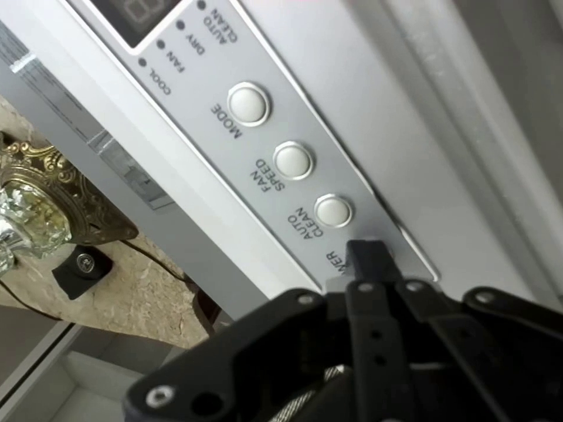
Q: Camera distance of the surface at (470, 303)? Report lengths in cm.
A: 11.9 centimetres.
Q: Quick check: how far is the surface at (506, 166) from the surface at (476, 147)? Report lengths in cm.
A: 1.4 centimetres.
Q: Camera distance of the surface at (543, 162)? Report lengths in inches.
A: 6.0 inches.
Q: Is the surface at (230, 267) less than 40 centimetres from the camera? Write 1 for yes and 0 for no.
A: 1
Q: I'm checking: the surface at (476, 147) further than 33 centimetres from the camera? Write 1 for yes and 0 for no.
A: 0
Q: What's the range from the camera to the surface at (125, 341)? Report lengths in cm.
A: 158.3 centimetres.
